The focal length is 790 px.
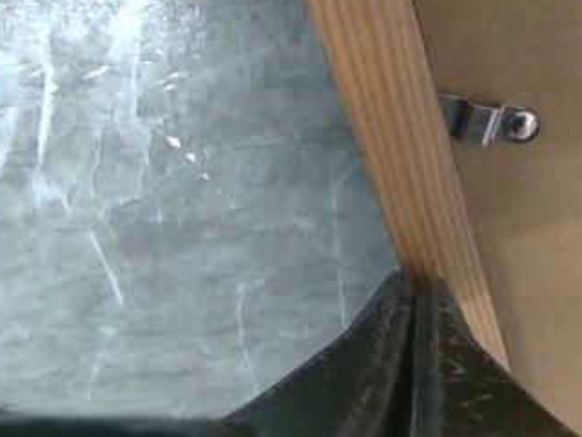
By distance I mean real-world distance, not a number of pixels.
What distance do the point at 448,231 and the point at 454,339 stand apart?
0.04 m

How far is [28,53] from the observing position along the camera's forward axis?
141 millimetres

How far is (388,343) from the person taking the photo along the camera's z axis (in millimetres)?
106

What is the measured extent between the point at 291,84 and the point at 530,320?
77mm

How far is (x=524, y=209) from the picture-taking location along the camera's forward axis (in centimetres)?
15.4

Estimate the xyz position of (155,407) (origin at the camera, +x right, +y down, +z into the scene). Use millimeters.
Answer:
(-31, 45, 199)

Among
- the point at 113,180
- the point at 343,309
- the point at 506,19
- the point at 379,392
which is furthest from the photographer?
the point at 343,309

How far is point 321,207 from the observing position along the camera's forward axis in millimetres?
161

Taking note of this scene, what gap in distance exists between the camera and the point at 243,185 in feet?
0.52

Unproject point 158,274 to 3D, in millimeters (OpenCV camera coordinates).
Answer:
(-26, 12, 172)

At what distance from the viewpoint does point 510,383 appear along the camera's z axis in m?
0.09

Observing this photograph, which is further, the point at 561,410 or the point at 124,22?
the point at 561,410

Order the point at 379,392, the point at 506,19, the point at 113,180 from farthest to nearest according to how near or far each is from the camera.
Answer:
the point at 113,180
the point at 506,19
the point at 379,392

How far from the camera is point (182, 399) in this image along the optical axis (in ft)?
0.65

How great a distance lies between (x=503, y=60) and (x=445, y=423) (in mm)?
77

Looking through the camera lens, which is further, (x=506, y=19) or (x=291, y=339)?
(x=291, y=339)

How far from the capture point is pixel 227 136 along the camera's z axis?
15.1 centimetres

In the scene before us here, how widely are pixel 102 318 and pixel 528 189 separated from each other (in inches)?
3.74

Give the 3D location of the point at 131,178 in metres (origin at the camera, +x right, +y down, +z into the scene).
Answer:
(-0.029, -0.008, 0.157)

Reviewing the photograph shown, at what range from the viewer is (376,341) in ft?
0.35

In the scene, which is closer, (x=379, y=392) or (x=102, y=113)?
(x=379, y=392)

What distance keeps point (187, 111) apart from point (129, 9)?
0.02 meters

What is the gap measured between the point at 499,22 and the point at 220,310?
0.09 metres
